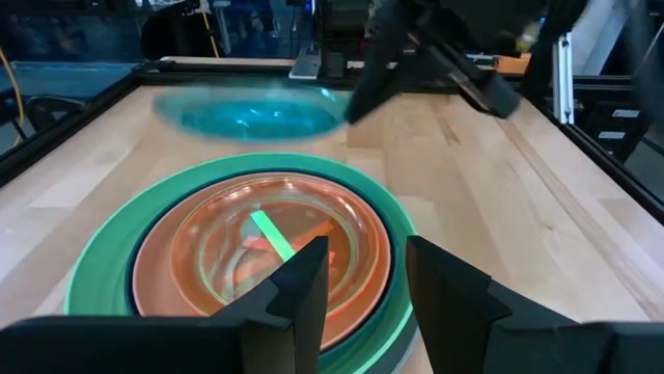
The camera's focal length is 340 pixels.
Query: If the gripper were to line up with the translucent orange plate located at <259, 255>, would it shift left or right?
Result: left
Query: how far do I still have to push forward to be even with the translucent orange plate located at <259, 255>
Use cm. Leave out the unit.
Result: 14.0
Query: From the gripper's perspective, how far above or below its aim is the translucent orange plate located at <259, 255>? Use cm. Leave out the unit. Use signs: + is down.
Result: +8.6
